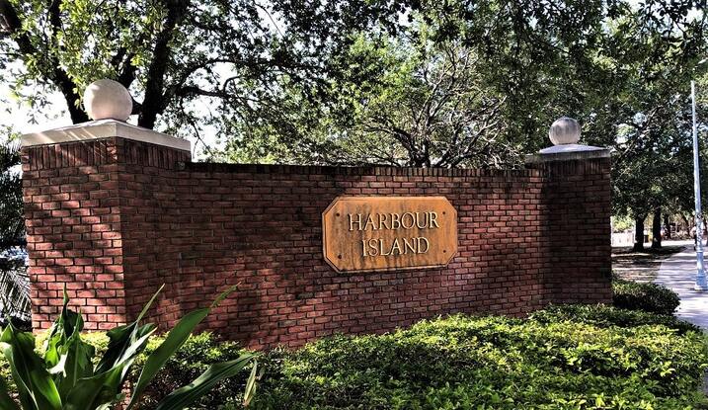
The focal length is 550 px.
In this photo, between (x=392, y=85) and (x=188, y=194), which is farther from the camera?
(x=392, y=85)

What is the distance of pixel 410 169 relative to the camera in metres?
6.30

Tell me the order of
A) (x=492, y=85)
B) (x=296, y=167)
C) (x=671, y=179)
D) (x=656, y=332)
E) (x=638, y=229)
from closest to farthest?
(x=656, y=332) < (x=296, y=167) < (x=492, y=85) < (x=671, y=179) < (x=638, y=229)

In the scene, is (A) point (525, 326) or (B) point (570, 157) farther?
(B) point (570, 157)

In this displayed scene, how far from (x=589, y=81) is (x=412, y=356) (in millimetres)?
4406

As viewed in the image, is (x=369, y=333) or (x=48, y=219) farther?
(x=369, y=333)

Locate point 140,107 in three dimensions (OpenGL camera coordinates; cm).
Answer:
(-368, 168, -941)

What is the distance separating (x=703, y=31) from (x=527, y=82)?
6.31 ft

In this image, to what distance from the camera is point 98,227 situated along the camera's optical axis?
4531 millimetres

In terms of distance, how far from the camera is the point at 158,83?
8562 mm

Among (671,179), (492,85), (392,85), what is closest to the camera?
(492,85)

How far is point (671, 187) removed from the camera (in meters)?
23.3

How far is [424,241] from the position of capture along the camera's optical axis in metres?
6.30

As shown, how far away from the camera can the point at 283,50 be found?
9352 millimetres

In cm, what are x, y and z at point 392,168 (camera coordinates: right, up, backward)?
(44, 41, -619)

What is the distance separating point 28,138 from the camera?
183 inches

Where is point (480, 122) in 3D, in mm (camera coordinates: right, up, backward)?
(3307, 2170, -14281)

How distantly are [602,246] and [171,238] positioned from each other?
17.0ft

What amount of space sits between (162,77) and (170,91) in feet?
0.94

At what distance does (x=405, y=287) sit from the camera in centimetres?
623

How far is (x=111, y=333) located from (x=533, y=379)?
2424mm

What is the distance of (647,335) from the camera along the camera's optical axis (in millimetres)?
4473

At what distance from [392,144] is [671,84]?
911 centimetres
